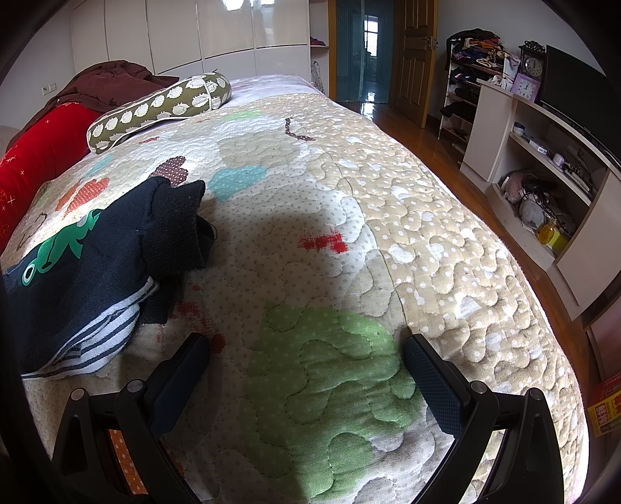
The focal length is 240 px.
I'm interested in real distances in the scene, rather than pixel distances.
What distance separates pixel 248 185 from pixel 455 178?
1503 mm

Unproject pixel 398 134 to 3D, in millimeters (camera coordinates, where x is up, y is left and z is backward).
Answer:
(1123, -785, -1685)

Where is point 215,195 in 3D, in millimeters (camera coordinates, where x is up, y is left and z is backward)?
(57, 72, -175)

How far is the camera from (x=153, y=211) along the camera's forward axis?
0.104 meters

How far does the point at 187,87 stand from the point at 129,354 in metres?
0.536

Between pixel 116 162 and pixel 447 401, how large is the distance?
48.7 cm

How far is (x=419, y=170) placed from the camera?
0.631ft

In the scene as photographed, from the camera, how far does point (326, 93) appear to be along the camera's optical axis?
207.6cm

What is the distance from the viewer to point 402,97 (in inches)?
79.23

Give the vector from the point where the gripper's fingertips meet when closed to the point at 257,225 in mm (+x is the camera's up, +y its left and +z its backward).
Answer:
(62, 31, -17)

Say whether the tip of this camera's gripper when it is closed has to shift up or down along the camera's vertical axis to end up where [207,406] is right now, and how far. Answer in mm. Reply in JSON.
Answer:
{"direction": "down", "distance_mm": 24}

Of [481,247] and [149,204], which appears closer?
[149,204]

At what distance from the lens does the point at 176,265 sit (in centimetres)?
9.9

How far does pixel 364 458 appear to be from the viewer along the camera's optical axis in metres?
0.067

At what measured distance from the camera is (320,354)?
9.8 cm

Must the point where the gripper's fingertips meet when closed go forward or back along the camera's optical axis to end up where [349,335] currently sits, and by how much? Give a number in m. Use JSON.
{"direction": "back", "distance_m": 0.025}

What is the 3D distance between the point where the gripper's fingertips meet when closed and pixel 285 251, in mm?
47

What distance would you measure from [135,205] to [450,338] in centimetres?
18.5

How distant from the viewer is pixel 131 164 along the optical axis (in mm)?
260

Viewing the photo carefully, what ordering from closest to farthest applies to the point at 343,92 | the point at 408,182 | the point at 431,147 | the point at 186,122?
the point at 408,182 < the point at 186,122 < the point at 431,147 < the point at 343,92

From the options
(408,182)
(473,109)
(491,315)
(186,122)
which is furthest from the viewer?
(473,109)

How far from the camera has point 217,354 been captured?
9.9 centimetres

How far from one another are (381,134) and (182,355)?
0.281m

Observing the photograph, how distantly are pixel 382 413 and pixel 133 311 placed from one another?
0.397 feet

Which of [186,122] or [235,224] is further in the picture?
[186,122]

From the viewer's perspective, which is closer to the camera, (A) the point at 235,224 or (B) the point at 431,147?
(A) the point at 235,224

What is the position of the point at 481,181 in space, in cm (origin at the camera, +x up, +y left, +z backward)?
(51.5, -105.9, -108.5)
